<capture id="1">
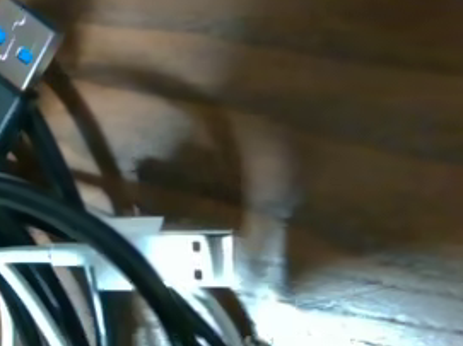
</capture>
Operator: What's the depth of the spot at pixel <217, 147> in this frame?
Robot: The spot at pixel <217, 147> sits about 106 millimetres away.
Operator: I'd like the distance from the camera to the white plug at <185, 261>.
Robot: The depth is 100 millimetres.
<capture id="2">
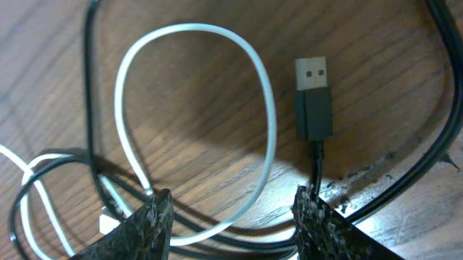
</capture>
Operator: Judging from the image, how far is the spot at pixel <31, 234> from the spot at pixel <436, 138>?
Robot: My estimate is 281 millimetres.
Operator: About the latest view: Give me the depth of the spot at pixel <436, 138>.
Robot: 92 millimetres or so.
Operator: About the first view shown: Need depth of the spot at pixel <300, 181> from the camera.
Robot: Close to 105 millimetres.
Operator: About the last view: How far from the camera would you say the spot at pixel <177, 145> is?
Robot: 132 millimetres from the camera.
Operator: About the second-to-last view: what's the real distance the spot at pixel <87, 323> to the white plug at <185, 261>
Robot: About 34 millimetres, straight-line.
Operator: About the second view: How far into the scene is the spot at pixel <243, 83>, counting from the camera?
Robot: Close to 113 millimetres.
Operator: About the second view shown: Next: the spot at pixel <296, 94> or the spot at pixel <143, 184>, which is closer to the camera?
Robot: The spot at pixel <296, 94> is closer to the camera.
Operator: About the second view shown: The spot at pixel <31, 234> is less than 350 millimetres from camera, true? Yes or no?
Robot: yes
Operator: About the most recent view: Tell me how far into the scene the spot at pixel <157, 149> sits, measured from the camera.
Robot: 137 millimetres or so.
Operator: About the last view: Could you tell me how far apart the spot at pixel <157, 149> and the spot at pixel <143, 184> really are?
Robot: They're about 25 millimetres apart.
